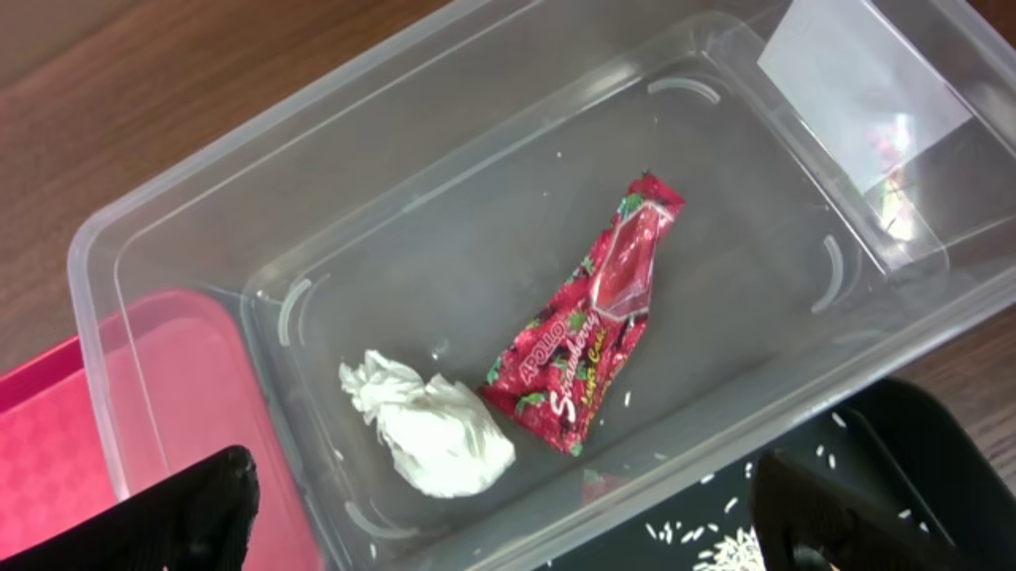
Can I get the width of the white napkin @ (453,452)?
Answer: 4.2 centimetres
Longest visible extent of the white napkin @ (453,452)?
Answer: 8.1 centimetres
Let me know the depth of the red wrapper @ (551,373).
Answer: 24.2 centimetres
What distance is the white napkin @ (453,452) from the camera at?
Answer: 21.3 centimetres
